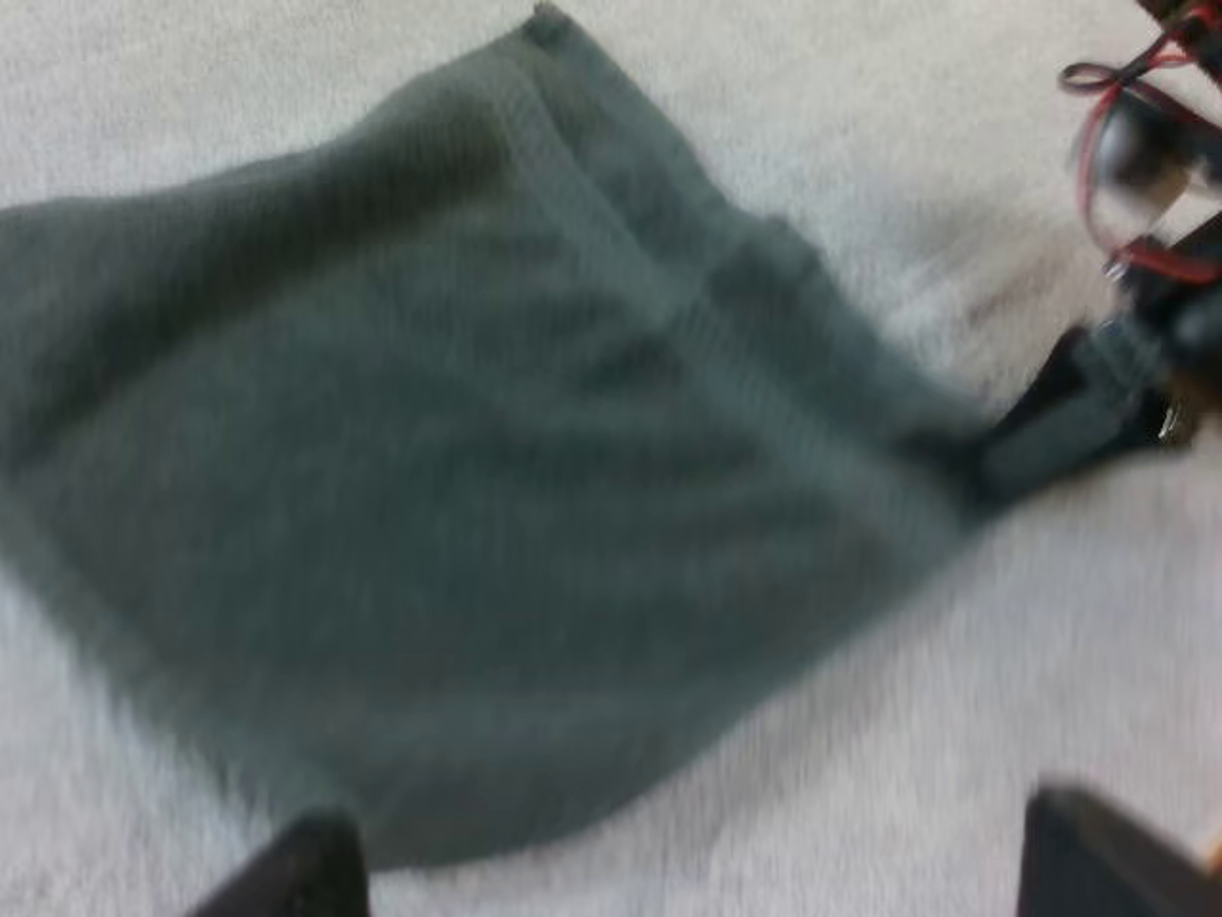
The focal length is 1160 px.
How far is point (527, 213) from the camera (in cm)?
40.8
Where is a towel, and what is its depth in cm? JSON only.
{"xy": [442, 478], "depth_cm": 36.0}
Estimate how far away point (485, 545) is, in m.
0.356
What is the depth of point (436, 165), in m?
0.402
